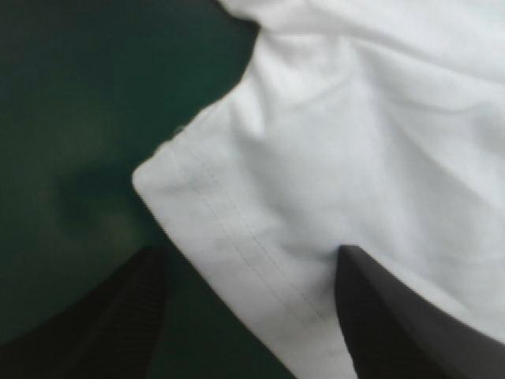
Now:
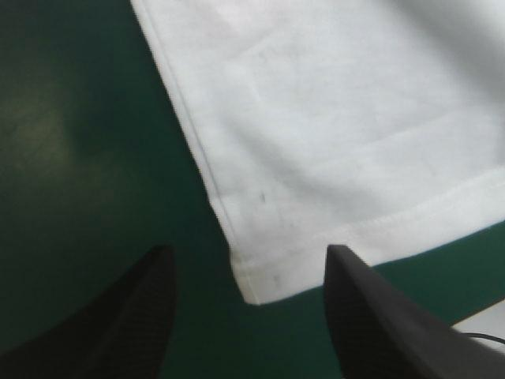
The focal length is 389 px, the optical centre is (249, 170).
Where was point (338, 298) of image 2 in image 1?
on the gripper
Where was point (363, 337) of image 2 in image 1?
on the gripper
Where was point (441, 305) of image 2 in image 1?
out of view
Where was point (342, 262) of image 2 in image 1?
on the gripper
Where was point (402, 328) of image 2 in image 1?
on the gripper
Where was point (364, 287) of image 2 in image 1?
on the gripper
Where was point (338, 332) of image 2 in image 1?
on the gripper
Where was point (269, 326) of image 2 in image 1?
out of view
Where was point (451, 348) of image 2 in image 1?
on the gripper
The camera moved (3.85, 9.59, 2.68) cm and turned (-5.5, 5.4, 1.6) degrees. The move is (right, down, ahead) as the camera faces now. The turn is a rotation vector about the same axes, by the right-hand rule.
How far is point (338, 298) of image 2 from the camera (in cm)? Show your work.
Same point in image 1: it moves with the camera, so can't triangulate
Estimated depth ≈ 10.4 cm
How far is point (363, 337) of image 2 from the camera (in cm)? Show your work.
Same point in image 1: it moves with the camera, so can't triangulate
Estimated depth ≈ 8.7 cm
